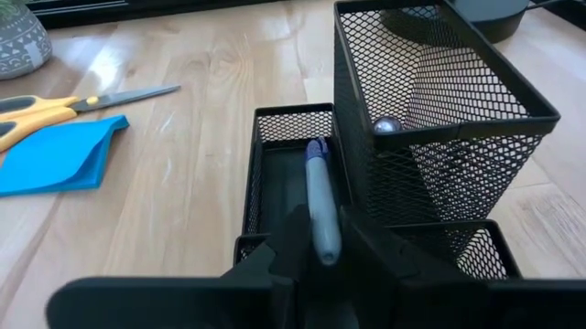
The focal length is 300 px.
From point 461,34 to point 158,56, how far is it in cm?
31.7

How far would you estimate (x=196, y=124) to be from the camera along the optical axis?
0.821ft

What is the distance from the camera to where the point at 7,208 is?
0.204 meters

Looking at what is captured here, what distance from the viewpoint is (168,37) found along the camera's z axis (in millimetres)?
372

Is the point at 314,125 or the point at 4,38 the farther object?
the point at 4,38

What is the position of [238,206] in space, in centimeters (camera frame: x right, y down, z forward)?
(-3.6, 2.6, 19.2)

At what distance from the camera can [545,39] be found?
0.299 meters

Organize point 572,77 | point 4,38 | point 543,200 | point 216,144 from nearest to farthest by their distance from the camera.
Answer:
point 543,200
point 216,144
point 572,77
point 4,38

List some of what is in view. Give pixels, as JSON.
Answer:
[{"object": "bluish-purple pen", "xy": [320, 206]}]

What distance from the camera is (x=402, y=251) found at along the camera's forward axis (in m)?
0.069

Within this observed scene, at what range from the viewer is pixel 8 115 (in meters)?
0.261

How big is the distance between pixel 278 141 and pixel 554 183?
180 mm

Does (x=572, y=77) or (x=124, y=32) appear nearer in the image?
(x=572, y=77)

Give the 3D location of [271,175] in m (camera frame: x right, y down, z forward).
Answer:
(-0.015, 0.006, 0.201)

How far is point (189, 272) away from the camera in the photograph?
0.164 meters

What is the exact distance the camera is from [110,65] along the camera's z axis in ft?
1.091

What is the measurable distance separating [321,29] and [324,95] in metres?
0.134
